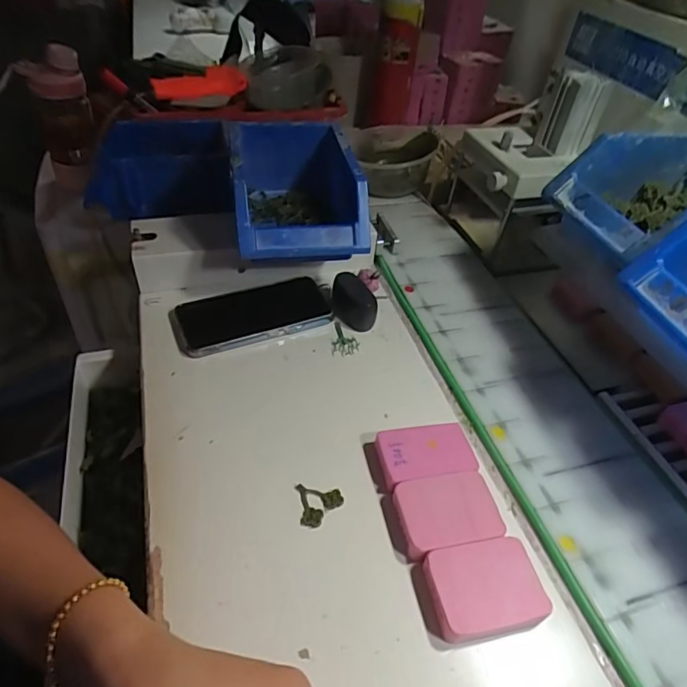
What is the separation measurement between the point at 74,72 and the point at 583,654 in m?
1.04

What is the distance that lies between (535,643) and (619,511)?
36.0 cm

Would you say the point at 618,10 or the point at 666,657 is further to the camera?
the point at 618,10

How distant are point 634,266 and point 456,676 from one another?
1.846ft

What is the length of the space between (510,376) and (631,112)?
1.091 feet

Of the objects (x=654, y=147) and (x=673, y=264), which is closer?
(x=673, y=264)

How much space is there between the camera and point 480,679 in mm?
626

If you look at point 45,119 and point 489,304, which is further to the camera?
point 45,119

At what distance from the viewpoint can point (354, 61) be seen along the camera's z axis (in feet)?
2.69

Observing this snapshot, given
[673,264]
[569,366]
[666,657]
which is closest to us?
[666,657]

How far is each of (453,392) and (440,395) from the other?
1.3 cm

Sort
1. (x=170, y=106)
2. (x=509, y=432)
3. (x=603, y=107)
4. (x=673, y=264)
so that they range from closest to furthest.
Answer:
(x=673, y=264)
(x=509, y=432)
(x=603, y=107)
(x=170, y=106)

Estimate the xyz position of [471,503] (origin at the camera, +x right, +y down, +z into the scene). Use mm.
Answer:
(90, 113, 348)

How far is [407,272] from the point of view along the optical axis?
55.9 centimetres

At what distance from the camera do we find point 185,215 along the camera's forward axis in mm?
547

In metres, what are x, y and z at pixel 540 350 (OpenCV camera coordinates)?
(0.194, 0.006, 0.486)

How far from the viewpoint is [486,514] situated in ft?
1.12

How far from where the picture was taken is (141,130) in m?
0.65

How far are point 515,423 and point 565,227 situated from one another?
200 mm

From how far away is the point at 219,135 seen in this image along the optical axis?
0.64m

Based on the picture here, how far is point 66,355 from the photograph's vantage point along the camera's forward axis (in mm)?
1361

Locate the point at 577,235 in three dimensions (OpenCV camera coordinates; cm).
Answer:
(22.2, -10.2, 46.8)

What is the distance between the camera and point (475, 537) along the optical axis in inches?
12.95
